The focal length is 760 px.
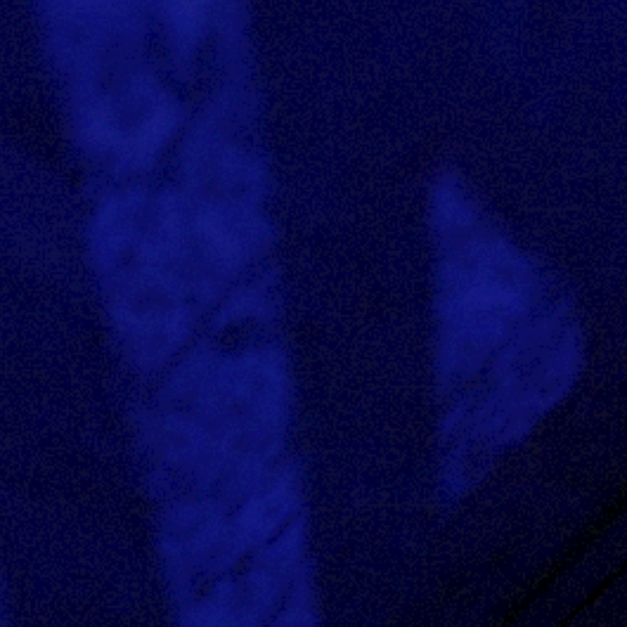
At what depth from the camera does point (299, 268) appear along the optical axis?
69 cm

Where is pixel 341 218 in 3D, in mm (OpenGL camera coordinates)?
(29, 79, -681)

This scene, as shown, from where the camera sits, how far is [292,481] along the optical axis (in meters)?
0.76

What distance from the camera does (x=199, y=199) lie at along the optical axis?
665mm

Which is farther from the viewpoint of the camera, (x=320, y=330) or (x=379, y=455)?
(x=379, y=455)

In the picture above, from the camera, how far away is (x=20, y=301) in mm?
677

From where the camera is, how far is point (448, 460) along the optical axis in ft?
2.52

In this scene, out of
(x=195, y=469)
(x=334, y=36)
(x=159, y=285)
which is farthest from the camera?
(x=195, y=469)

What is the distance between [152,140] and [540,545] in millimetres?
580

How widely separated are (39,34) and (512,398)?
1.69ft

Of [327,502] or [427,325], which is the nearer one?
[427,325]

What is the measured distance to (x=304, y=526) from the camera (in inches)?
30.5

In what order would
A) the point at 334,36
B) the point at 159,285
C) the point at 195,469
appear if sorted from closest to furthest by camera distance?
the point at 334,36 < the point at 159,285 < the point at 195,469

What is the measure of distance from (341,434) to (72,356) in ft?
0.84

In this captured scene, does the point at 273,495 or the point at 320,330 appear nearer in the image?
the point at 320,330

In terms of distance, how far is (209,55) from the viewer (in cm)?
63

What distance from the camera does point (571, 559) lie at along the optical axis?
819 mm

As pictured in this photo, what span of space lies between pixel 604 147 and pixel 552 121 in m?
0.06

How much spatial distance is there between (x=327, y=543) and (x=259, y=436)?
148mm

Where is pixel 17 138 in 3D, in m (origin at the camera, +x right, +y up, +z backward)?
(-0.22, 0.13, -0.64)

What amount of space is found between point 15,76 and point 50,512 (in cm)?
38

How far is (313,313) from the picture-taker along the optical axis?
705 mm

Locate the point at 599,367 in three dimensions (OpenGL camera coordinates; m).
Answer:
(0.30, -0.06, -0.75)
